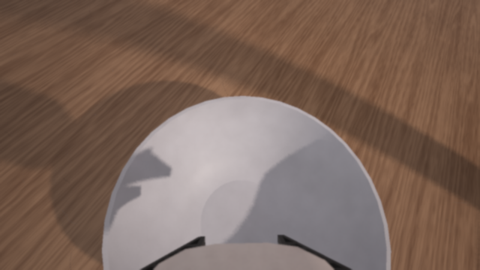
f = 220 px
**Question:** Tell me which is closer to the gripper: the point at (192, 25) or the bowl at (244, 187). Answer in JSON.
**Answer:** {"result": "bowl at (244, 187)"}

**Question:** How much farther forward along the tool axis is the point at (253, 174) than the fingertips (m)? Round it. Answer in JSON.
**Answer:** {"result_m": 0.11}

**Question:** In gripper-forward terms, how far away is the point at (461, 208) from the tips (m)? Round it. Answer in JSON.
**Answer:** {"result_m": 0.13}

**Question:** Estimate how far the point at (461, 208) sits to the left or right of the gripper tips. Report lengths in m. Round it. Answer in JSON. Use signs: + is right.
**Answer:** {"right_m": 0.26}

**Question:** The point at (253, 174) is on the left or the right of the end effector? Answer in JSON.
**Answer:** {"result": "right"}

